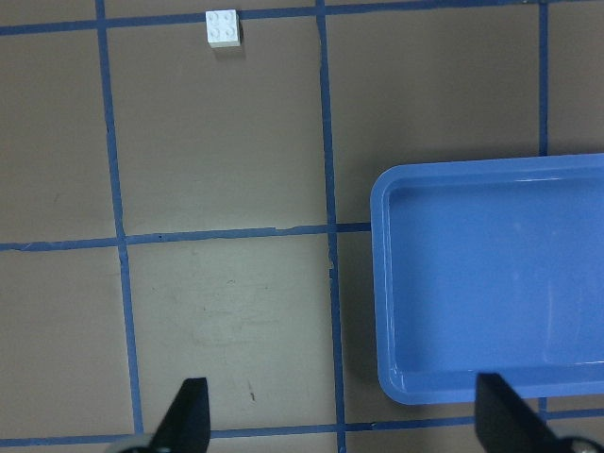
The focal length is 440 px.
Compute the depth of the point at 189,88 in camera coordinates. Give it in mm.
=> Somewhere near 486 mm.
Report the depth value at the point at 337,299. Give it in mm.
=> Roughly 507 mm.
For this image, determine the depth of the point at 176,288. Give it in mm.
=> 507 mm, roughly.
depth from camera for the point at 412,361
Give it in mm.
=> 513 mm or so.
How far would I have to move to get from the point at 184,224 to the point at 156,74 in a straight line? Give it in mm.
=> roughly 169 mm
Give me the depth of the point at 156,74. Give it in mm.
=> I'd say 484 mm.
